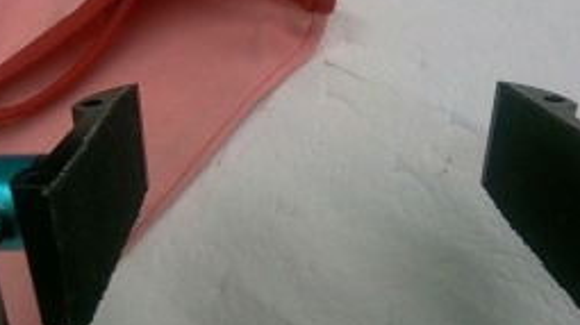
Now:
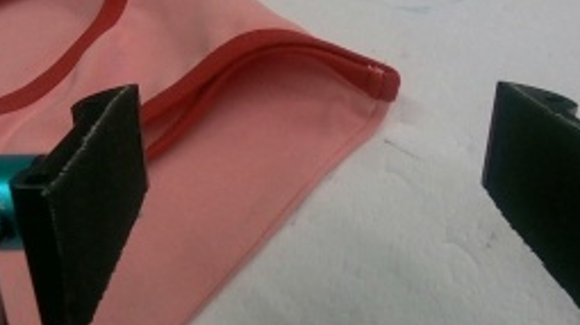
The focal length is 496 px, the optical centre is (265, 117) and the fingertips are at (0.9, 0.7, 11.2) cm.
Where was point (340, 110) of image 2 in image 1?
[272, 31]
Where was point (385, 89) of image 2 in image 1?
out of view
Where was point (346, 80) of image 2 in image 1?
out of view
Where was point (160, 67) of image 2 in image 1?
out of view
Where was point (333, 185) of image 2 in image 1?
[265, 115]
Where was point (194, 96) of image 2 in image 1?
[100, 21]
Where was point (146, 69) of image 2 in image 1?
out of view
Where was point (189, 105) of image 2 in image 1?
[96, 33]
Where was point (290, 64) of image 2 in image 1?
out of view
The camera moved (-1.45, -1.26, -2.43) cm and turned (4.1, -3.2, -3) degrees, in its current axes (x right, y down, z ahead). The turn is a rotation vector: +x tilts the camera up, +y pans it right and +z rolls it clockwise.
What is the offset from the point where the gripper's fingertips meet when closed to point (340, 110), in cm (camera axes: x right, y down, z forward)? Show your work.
In image 1: (272, 31)
Lens distortion: small
With the camera's turn undone = (272, 31) rotated by (-4.1, 3.2, 3) degrees = (303, 68)
Disparity in y = 68 − 110 = -42 px
Pixels from centre = 68 − 117 = -49 px
Depth = (focal length × move down − pixels from centre × move ahead) ÷ disparity = (496 × (-1.26) − (-49) × (-2.43)) ÷ (-42) = (-624.96 − 119.07) ÷ (-42) = -744.03 ÷ (-42) = 17.7 cm
Right of the camera = (x − centre x) × depth ÷ focal length = (340 − 265) × 17.7 ÷ 496 = 2.7 cm
Down from the camera = (y − centre y) × depth ÷ focal length = (110 − 117) × 17.7 ÷ 496 = -0.2 cm
Offset = (right, down, depth) − fingertips = (2.7, -0.2, 17.7) − (0.9, 0.7, 11.2) = (1.8, -0.9, 6.5) cm
Between the fingers? no
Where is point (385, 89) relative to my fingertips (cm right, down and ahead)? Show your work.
In image 1: out of view, so can't triangulate
Depth by eye ≈ 16.4 cm
Right of the camera = (x − centre x) × depth ÷ focal length = (385 − 265) × 16.4 ÷ 496 = 4.0 cm
Down from the camera = (y − centre y) × depth ÷ focal length = (89 − 117) × 16.4 ÷ 496 = -0.9 cm
Offset = (right, down, depth) − fingertips = (4.0, -0.9, 16.4) − (0.9, 0.7, 11.2) = (3.1, -1.6, 5.2) cm
Between the fingers? no
